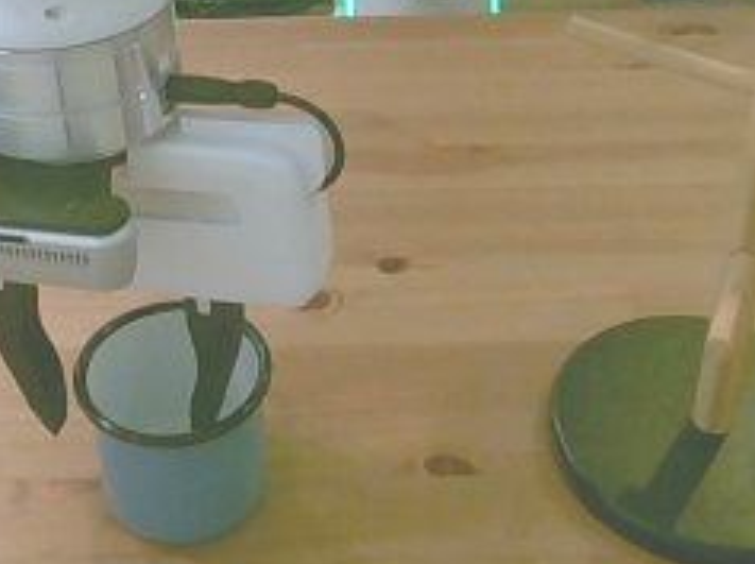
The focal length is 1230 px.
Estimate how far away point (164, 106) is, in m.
0.475
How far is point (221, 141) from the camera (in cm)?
47.0
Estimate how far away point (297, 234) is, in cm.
47.8
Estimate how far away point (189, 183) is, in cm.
48.1
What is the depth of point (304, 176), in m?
0.480
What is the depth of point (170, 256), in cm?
50.2
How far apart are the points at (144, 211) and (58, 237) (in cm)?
4.5
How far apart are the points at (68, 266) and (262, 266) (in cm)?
8.8
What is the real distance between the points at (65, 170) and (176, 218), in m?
0.048
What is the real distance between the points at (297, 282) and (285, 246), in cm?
1.7
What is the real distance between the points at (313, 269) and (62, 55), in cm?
13.3
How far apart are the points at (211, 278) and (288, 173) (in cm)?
6.3
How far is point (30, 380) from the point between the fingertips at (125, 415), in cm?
4.8
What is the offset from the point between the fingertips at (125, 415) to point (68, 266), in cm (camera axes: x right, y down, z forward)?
-1.8, -7.9, -6.2
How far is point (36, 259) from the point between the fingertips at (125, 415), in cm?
10.5
